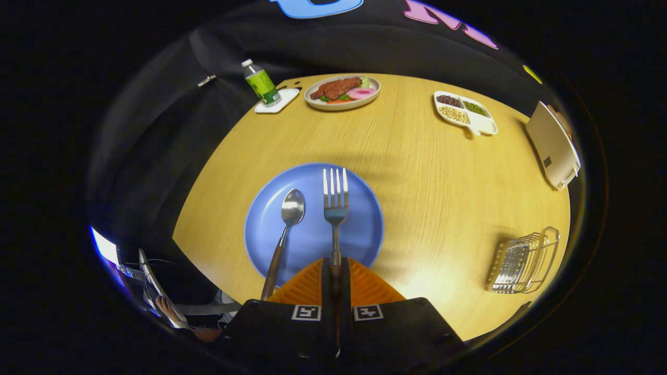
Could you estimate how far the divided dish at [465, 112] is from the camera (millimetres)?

270 millimetres

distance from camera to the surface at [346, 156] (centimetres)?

29.2 centimetres

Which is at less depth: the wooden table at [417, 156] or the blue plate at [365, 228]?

the blue plate

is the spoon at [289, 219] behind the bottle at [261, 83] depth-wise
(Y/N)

N

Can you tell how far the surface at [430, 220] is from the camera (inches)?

8.2 inches

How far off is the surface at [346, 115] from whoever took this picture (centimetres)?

34.8 centimetres

